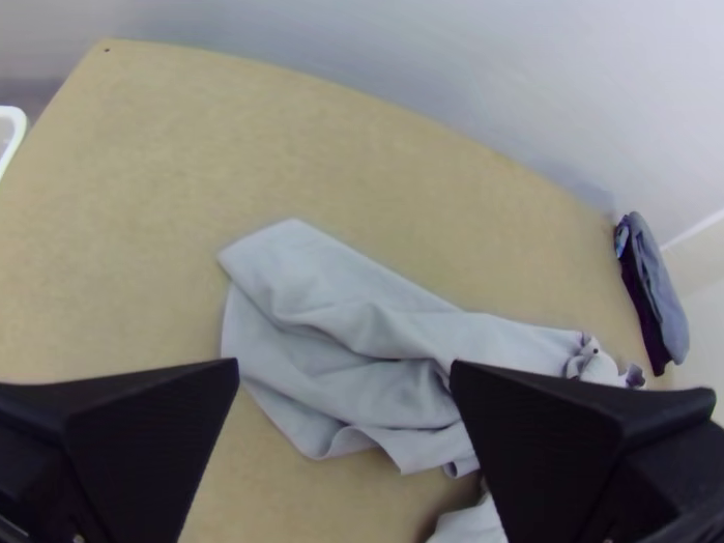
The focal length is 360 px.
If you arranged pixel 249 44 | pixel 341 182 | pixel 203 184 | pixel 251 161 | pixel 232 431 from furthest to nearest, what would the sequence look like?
pixel 249 44, pixel 341 182, pixel 251 161, pixel 203 184, pixel 232 431

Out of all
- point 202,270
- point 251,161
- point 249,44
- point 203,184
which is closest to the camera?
point 202,270

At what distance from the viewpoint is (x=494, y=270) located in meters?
0.398

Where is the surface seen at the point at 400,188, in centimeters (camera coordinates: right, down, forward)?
(4.2, -9.1, 38.0)

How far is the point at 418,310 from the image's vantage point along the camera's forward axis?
0.325 meters

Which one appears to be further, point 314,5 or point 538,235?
point 538,235

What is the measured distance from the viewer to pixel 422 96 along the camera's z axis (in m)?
0.509

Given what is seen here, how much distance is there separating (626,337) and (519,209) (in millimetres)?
331

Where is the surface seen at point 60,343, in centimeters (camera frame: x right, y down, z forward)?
(-21.8, 5.2, 18.7)

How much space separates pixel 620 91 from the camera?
441 millimetres

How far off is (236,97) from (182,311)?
236 millimetres

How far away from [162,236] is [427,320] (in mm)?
241

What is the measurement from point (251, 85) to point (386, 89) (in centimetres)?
22.9

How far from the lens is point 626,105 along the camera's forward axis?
0.464 meters

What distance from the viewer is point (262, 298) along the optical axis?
0.267 meters

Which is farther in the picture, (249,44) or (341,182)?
(249,44)

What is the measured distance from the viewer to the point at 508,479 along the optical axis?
0.071 m

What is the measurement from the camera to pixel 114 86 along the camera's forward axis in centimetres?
27.5

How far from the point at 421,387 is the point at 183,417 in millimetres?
231

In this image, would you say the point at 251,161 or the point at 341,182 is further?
the point at 341,182

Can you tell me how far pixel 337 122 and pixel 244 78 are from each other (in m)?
0.121

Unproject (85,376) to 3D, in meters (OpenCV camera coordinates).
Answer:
(-0.195, 0.074, 0.189)

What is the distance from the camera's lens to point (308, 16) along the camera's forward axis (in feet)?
1.242
